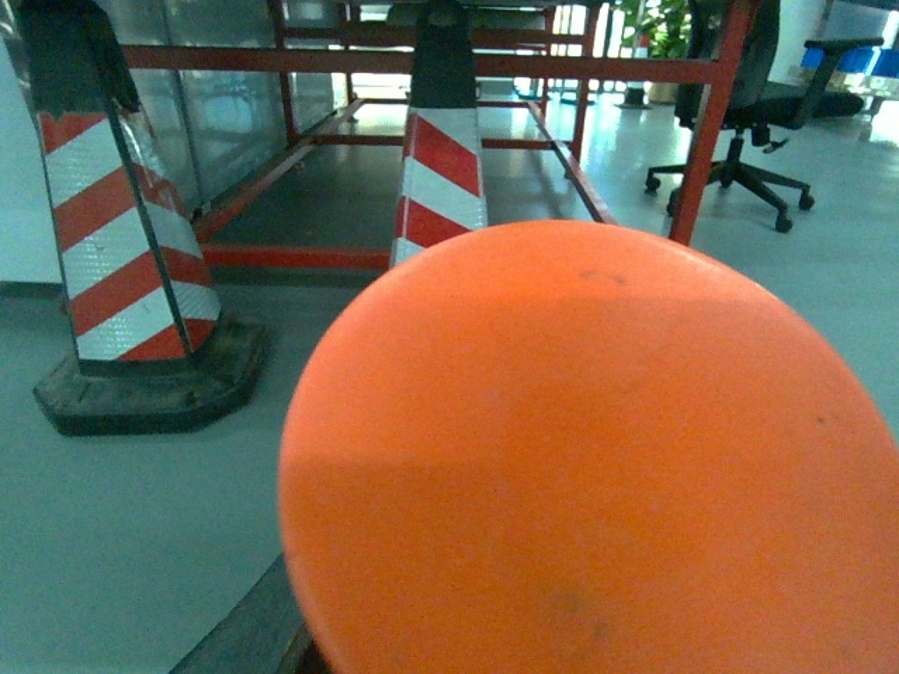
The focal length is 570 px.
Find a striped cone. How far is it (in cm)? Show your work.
Position in the image: (441, 207)
Edges: (407, 130), (479, 139)
Size in the image = √((479 - 407)² + (139 - 130)²) = 73 px
Real size ≈ 11.8 cm
Distance from the camera = focal length × real size / size in the image = 570 × 11.8 / 73 = 92.1 cm
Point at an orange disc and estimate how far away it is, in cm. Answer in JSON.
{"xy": [572, 452], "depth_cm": 6.9}
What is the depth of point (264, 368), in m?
1.176
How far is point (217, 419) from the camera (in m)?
1.017
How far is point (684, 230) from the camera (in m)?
1.278
